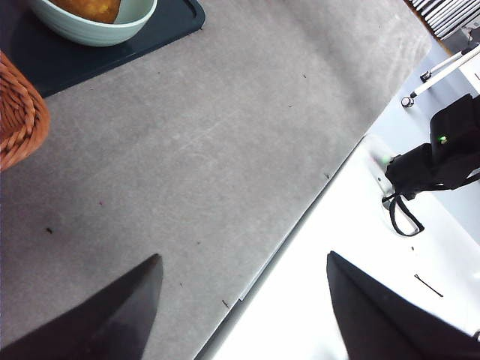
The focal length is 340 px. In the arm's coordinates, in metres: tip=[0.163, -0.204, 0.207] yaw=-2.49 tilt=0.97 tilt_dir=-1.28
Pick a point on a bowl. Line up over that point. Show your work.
Bowl: pixel (80, 30)
Where the gripper would land: (140, 325)
Offset right in the picture ≈ -0.095 m
Offset up in the picture ≈ 0.226 m
Picture right, in the arm's axes = (cos(yaw), sin(yaw)) = (cos(-2.49), sin(-2.49)) = (-0.795, -0.606)
Picture up, in the arm's axes = (-sin(yaw), cos(yaw)) = (0.606, -0.795)
Move = offset right × picture right + offset up × picture up = -0.095 × (-0.795, -0.606) + 0.226 × (0.606, -0.795) = (0.212, -0.122) m
New position = tip + move = (0.163, -0.204) + (0.212, -0.122) = (0.375, -0.326) m
Distance to move = √(0.212² + (-0.122)²) = 0.245 m
Lined up already (within 0.02 m)? 0.245 ≥ 0.02, so no
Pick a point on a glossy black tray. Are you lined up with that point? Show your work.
Glossy black tray: pixel (54, 63)
Where the gripper would land: (140, 325)
Offset right in the picture ≈ -0.113 m
Offset up in the picture ≈ 0.215 m
Picture right, in the arm's axes = (cos(yaw), sin(yaw)) = (cos(-2.49), sin(-2.49)) = (-0.795, -0.606)
Picture up, in the arm's axes = (-sin(yaw), cos(yaw)) = (0.606, -0.795)
Move = offset right × picture right + offset up × picture up = -0.113 × (-0.795, -0.606) + 0.215 × (0.606, -0.795) = (0.220, -0.102) m
New position = tip + move = (0.163, -0.204) + (0.220, -0.102) = (0.383, -0.306) m
Distance to move = √(0.220² + (-0.102)²) = 0.242 m
Lined up (within 0.02 m)? 0.242 ≥ 0.02, so no
